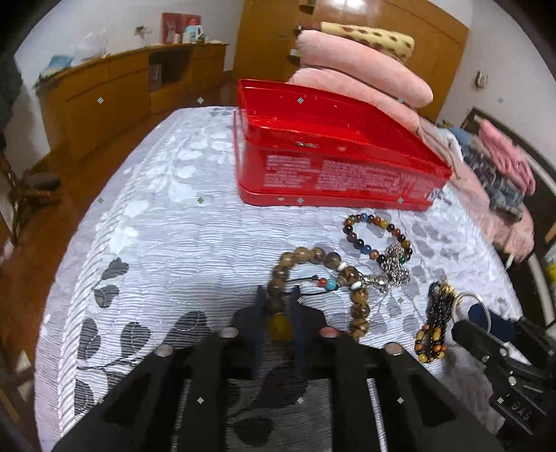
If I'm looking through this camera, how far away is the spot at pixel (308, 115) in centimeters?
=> 33 cm.
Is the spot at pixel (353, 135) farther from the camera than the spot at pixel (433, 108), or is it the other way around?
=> The spot at pixel (433, 108).
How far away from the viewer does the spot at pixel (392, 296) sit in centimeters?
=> 14 cm.
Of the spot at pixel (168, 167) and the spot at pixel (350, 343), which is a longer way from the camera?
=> The spot at pixel (168, 167).
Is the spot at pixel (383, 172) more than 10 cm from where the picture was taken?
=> Yep.
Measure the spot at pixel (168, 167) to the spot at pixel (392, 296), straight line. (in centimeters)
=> 24 cm.
